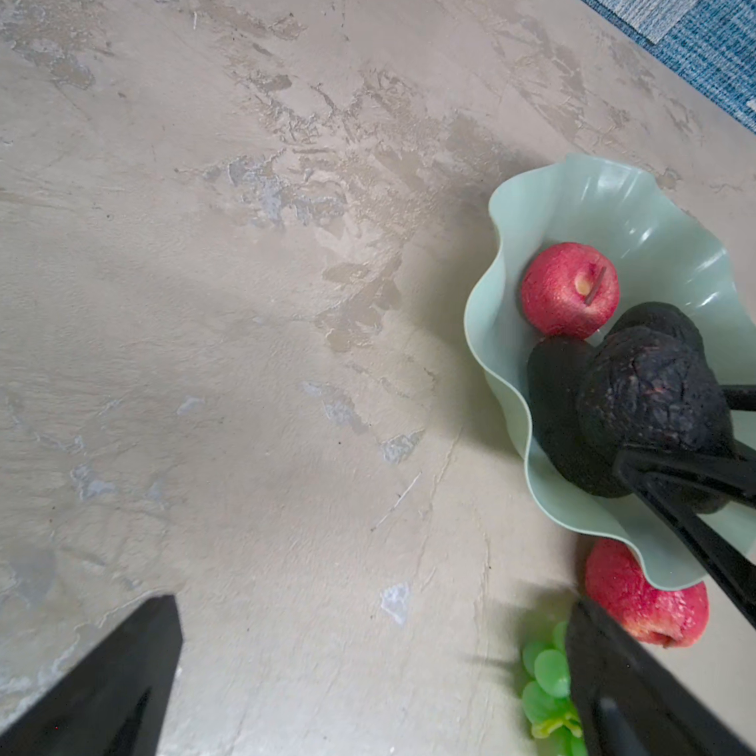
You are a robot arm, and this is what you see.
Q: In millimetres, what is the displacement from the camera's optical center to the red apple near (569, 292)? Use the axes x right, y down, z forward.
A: (114, -42, 258)
